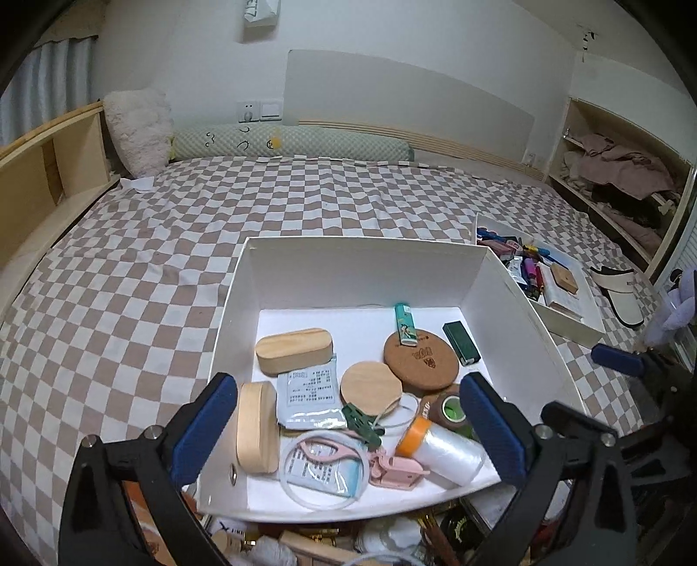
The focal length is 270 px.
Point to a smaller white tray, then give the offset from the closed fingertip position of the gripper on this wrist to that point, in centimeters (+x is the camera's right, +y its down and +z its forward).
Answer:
(540, 279), offset (41.1, -7.5, 32.2)

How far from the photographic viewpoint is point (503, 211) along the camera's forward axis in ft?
2.294

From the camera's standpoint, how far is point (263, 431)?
20.0 cm

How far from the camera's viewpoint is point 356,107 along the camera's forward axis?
829 mm

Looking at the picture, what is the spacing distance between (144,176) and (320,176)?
0.553m

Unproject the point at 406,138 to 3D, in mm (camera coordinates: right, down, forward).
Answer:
(250, -655, 934)

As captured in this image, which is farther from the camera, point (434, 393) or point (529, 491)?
point (434, 393)

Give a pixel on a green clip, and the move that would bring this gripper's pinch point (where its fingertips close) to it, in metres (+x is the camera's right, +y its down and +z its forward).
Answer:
(362,422), offset (0.016, 0.084, 0.104)

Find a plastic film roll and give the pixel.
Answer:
(440, 449)

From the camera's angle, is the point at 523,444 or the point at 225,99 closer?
the point at 523,444

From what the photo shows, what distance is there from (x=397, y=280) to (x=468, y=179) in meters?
0.772

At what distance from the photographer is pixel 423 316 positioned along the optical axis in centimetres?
37.1

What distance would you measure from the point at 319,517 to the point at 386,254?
27.1 centimetres

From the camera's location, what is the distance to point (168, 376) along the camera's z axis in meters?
0.259

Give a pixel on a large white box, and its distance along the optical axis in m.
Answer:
(362, 270), 0.323 m

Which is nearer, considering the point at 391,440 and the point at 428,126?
the point at 391,440

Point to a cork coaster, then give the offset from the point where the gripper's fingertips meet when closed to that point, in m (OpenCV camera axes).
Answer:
[421, 359], offset (0.088, 0.037, 0.166)

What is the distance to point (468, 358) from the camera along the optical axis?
0.314m

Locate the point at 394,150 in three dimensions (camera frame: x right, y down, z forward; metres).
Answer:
(0.176, -0.533, 0.852)

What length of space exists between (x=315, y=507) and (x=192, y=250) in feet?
1.408

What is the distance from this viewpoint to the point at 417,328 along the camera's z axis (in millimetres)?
354

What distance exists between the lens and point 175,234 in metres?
0.433
